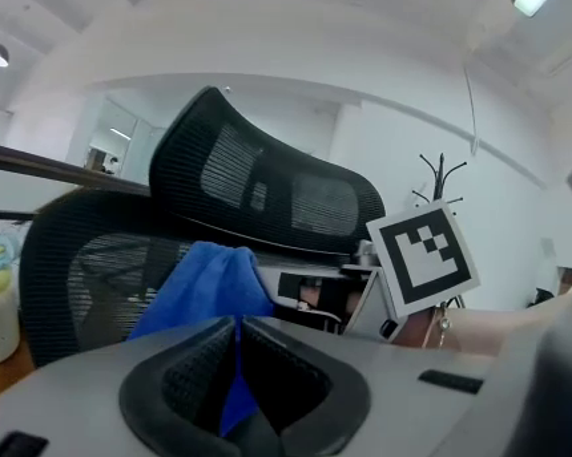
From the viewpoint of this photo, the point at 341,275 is 14.8 cm away.
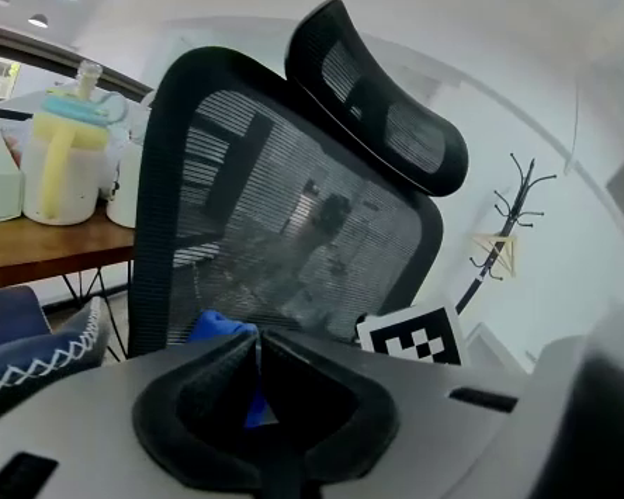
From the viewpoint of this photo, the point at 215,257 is 20.7 cm away.
